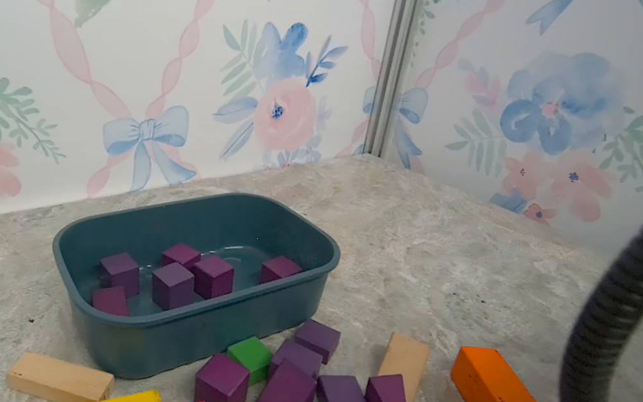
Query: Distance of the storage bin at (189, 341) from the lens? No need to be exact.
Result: 310 mm.
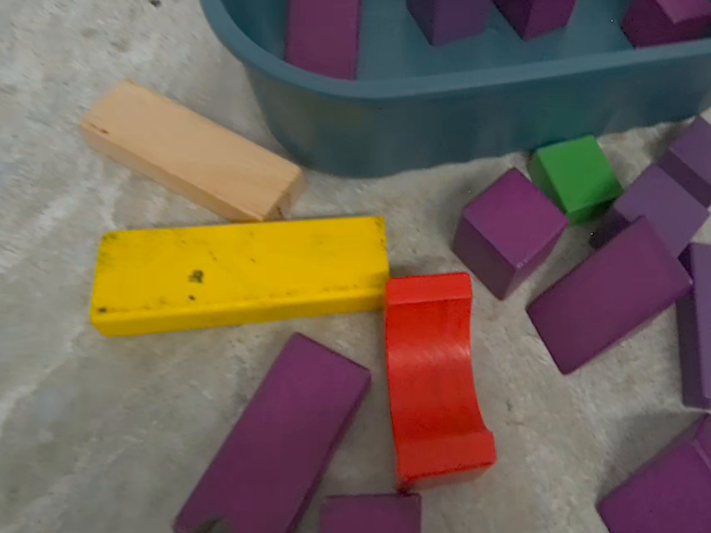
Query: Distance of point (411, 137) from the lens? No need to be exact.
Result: 201 mm.
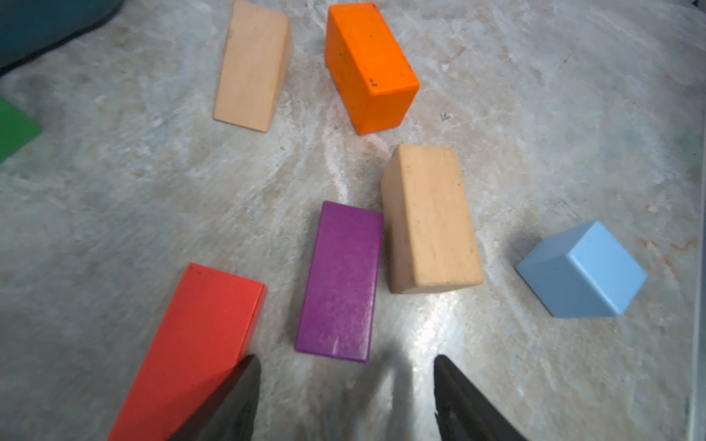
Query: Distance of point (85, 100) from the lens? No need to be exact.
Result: 121 mm.
